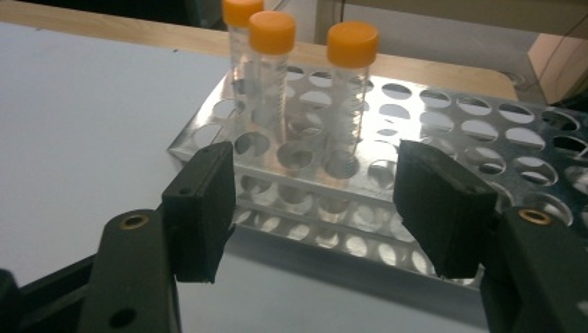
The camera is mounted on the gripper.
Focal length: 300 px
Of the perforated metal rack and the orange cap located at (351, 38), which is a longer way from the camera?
The perforated metal rack.

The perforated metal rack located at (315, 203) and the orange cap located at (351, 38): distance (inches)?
3.2 in.

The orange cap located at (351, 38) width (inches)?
0.8 in.

